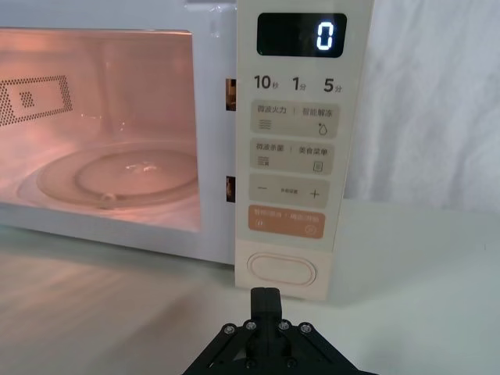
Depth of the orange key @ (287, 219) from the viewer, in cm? 23.5 cm.
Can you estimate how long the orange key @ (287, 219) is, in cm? 5.8 cm.
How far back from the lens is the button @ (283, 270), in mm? 257 mm.
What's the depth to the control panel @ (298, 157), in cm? 21.4 cm.
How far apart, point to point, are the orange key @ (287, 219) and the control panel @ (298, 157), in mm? 50 mm.
